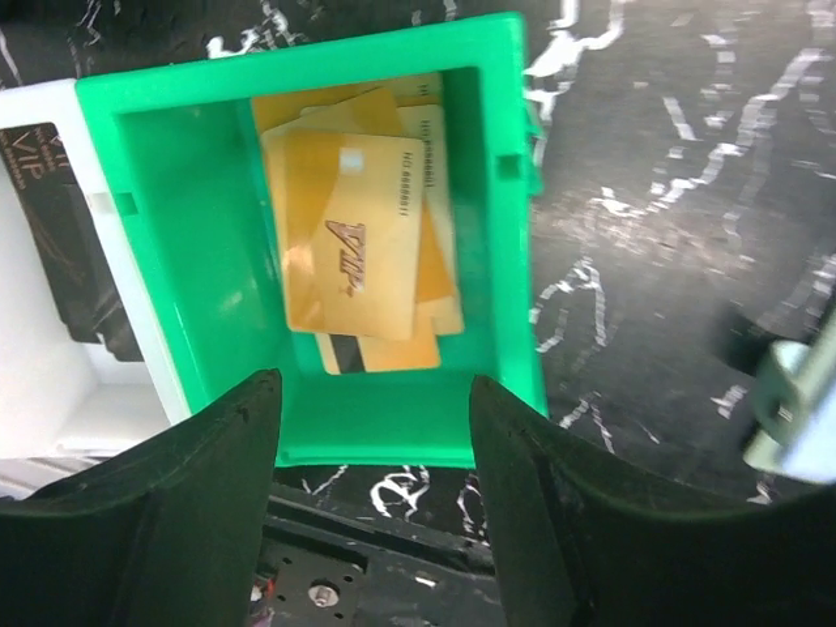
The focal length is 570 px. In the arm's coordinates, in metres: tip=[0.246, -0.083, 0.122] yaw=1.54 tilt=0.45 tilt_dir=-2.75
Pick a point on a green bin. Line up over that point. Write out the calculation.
Green bin: at (173, 97)
Going straight down, the gripper lands at: (417, 263)
Gap right in the image ≈ -0.057 m
Gap up in the image ≈ 0.068 m
Image right, in the arm's axes = (cos(yaw), sin(yaw)) = (cos(1.54), sin(1.54)) = (0.031, 1.000)
Image up, in the arm's axes = (-sin(yaw), cos(yaw)) = (-1.000, 0.031)
Move = gap right * image right + gap up * image up = -0.057 * (0.031, 1.000) + 0.068 * (-1.000, 0.031) = (-0.070, -0.055) m
Goal = tip + move = (0.246, -0.083) + (-0.070, -0.055) = (0.176, -0.138) m
Length of the move = sqrt((-0.070)^2 + (-0.055)^2) = 0.089 m
Lined up to begin with (within 0.02 m)? 0.089 >= 0.02, so no
